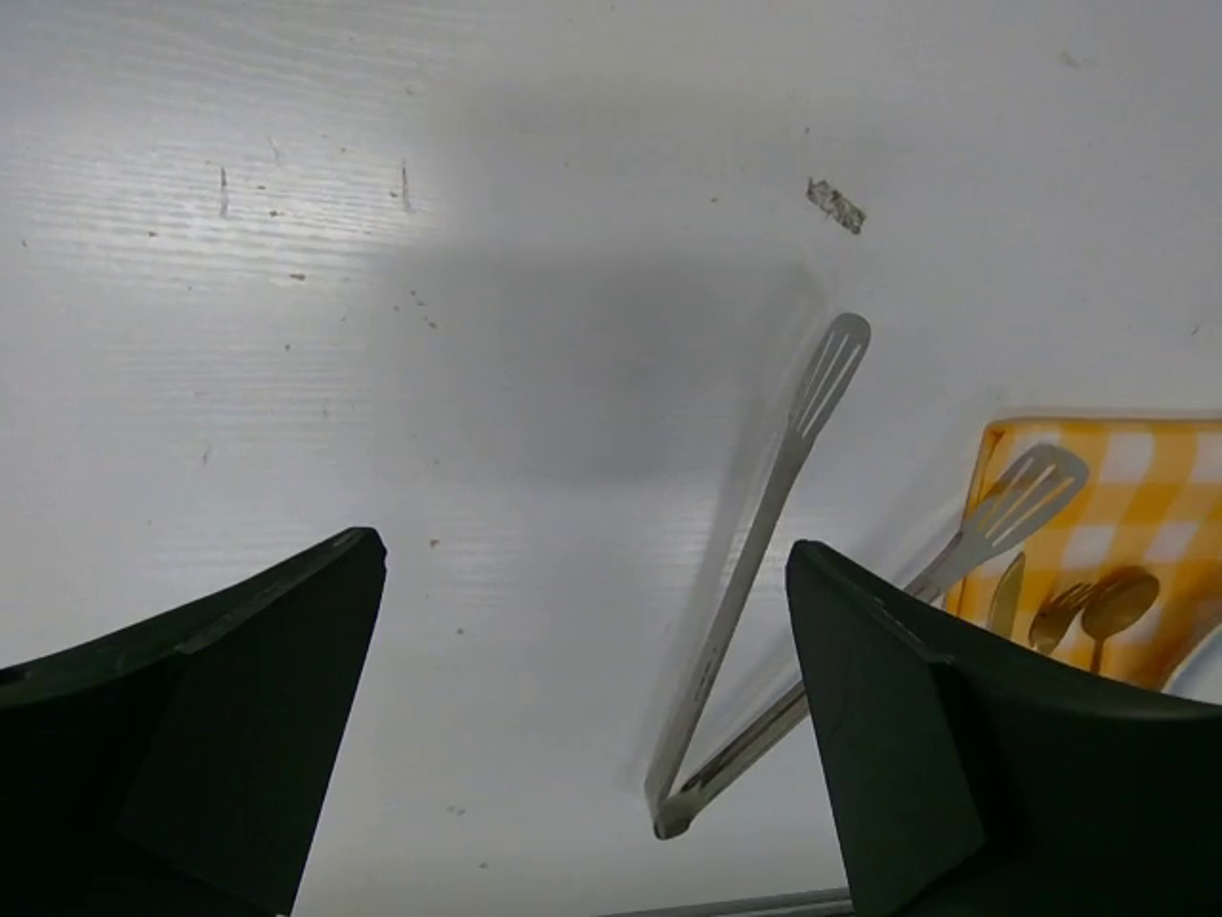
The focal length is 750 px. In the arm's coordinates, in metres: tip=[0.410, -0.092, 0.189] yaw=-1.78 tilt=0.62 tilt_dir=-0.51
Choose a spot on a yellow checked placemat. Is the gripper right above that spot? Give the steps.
Yellow checked placemat: pixel (1148, 511)
Where the gripper would land: (512, 387)
Offset right in the image ≈ 0.319 m
Offset up in the image ≈ -0.072 m
Image right, in the arm's axes = (cos(yaw), sin(yaw)) = (cos(-1.78), sin(-1.78)) = (-0.208, -0.978)
Image up, in the arm's axes = (-sin(yaw), cos(yaw)) = (0.978, -0.208)
Move = offset right · image right + offset up · image up = 0.319 · (-0.208, -0.978) + (-0.072) · (0.978, -0.208) = (-0.137, -0.297) m
Goal = tip + move = (0.410, -0.092) + (-0.137, -0.297) = (0.273, -0.389) m
Distance to move = √((-0.137)² + (-0.297)²) = 0.327 m
Lined up (within 0.02 m)? 0.327 ≥ 0.02, so no
